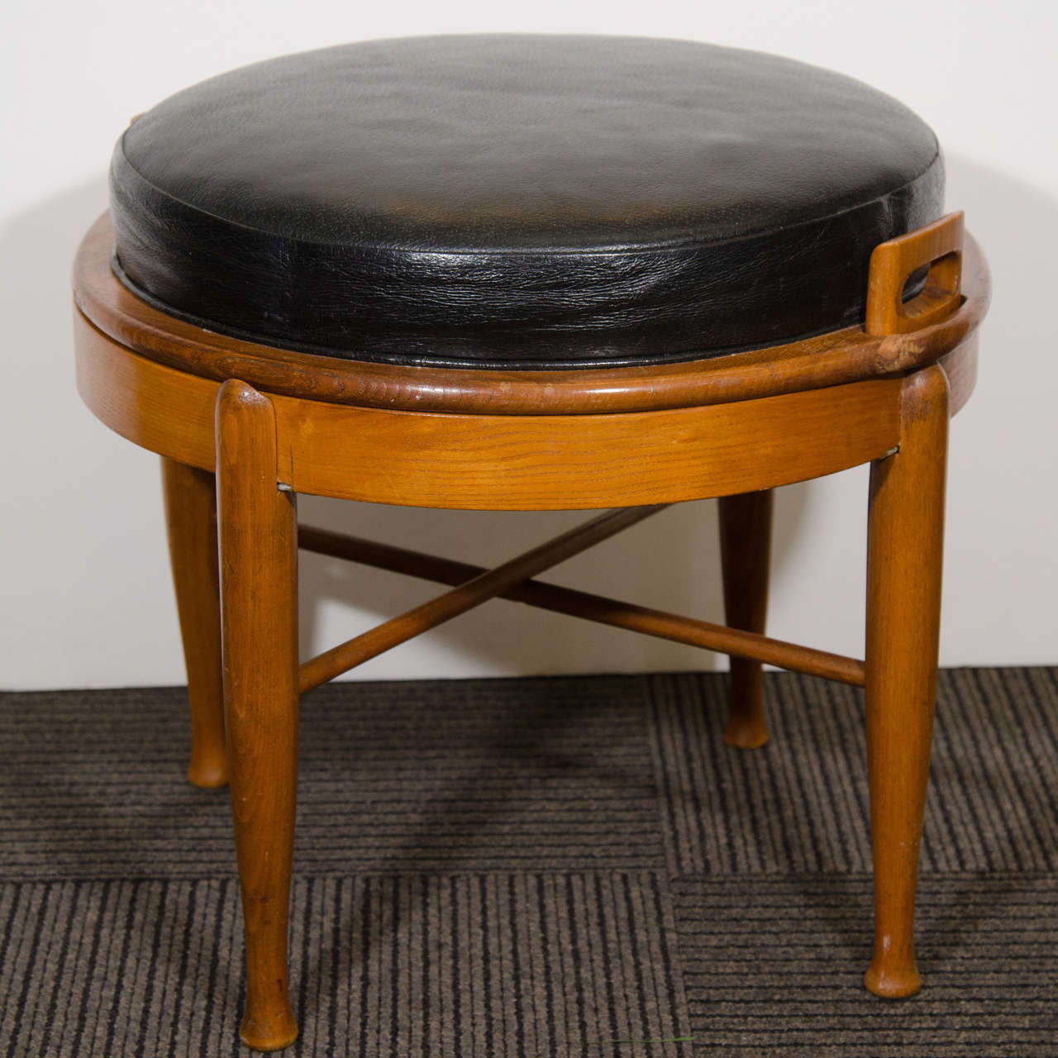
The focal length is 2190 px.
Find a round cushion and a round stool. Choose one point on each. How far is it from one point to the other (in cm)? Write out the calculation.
Round cushion: pixel (517, 200), depth: about 111.2 cm
Round stool: pixel (526, 369), depth: about 112.4 cm
Gap across the image: about 8.5 cm
Depth gap = 112.4 - 111.2 = 1.2 cm
Distance = sqrt(gap across the image^2 + depth gap^2) = sqrt(8.5^2 + 1.2^2) = 8.6 cm
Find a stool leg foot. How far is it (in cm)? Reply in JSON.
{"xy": [259, 693], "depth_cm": 122.1}
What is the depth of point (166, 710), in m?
1.730
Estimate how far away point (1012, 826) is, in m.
1.553
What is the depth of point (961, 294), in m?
1.230
